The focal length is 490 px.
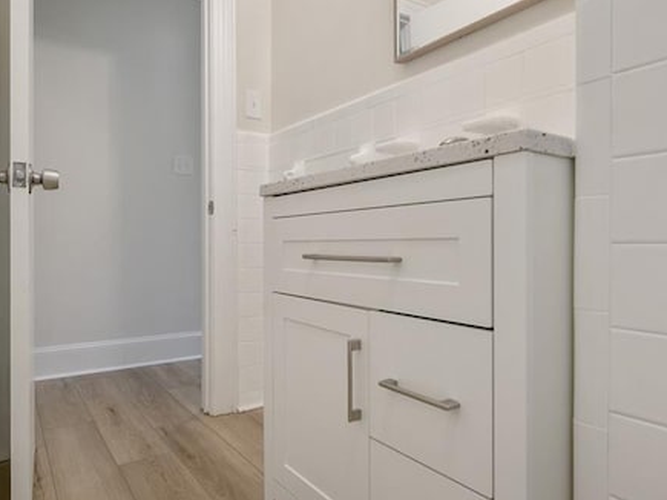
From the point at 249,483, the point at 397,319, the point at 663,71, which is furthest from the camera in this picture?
the point at 249,483

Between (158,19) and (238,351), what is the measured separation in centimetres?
221

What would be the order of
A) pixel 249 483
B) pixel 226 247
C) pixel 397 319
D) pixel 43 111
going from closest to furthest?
1. pixel 397 319
2. pixel 249 483
3. pixel 226 247
4. pixel 43 111

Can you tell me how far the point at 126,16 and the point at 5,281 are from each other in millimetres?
2043

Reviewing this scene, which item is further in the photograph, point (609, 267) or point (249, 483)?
point (249, 483)

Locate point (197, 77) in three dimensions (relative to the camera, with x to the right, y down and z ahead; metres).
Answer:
(-0.89, -1.12, 3.22)

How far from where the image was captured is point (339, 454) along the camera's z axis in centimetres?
95

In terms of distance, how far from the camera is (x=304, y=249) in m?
1.06

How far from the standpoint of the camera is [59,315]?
269 cm

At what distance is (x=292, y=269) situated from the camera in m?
1.10

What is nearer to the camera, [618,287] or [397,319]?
[618,287]

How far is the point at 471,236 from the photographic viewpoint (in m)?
0.70

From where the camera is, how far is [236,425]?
1924mm

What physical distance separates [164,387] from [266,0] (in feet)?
6.36

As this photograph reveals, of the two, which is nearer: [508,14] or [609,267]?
[609,267]

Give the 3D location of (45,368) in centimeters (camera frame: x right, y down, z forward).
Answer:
(-158, 65, 261)

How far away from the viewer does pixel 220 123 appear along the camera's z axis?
6.90 feet

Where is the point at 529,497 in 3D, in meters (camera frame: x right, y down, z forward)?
(0.26, 0.33, 0.64)

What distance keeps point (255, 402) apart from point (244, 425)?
0.76ft

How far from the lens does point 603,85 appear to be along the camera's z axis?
28.1 inches

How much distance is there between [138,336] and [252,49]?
1.80m

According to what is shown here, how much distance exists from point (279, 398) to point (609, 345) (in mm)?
719

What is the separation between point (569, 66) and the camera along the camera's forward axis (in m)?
1.14
